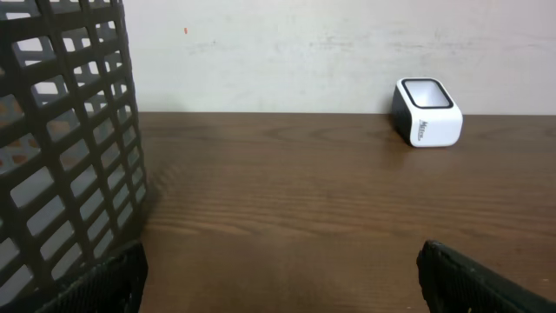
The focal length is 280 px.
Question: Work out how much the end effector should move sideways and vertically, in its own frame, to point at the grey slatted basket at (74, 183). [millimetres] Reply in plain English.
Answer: The in-plane displacement from the gripper axis to the grey slatted basket at (74, 183) amounts to 143 mm to the left and 30 mm down.

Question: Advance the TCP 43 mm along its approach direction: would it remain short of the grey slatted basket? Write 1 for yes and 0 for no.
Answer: 1

